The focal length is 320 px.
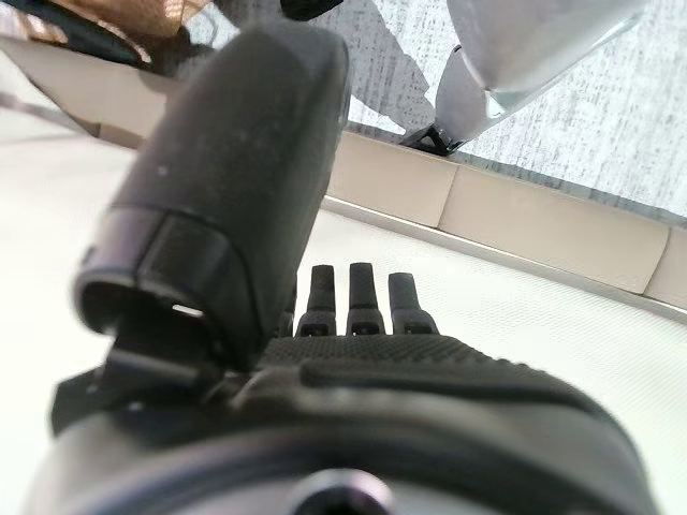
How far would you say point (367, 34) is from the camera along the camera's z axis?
1.788 feet

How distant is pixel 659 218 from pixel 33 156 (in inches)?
33.35

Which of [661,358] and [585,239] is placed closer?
[661,358]

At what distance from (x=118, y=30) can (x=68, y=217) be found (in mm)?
412

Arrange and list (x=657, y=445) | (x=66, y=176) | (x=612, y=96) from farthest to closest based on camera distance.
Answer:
1. (x=612, y=96)
2. (x=66, y=176)
3. (x=657, y=445)

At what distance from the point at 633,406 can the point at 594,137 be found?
481 mm

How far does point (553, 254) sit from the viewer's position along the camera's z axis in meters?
0.343

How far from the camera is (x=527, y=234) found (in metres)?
0.351

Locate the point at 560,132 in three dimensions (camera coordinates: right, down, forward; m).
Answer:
(0.380, -0.192, 0.511)

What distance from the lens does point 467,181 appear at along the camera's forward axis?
14.47 inches

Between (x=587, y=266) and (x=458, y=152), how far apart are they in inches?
11.12

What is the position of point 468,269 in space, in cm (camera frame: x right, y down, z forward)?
(11.3, 1.1, 24.5)

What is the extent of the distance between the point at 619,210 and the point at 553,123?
233 mm

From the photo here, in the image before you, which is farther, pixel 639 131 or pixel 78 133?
pixel 639 131

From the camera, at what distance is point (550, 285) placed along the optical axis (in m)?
0.239

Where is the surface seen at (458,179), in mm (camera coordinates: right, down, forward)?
(160, -85, 370)

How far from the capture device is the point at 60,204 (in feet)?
0.902

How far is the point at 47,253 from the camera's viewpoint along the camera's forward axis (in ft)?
0.847

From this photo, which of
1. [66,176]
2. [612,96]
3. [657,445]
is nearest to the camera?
[657,445]

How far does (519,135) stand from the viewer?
0.524 metres

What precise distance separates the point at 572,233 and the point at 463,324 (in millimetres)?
229

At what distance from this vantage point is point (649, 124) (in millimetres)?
484

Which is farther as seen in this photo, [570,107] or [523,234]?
[570,107]
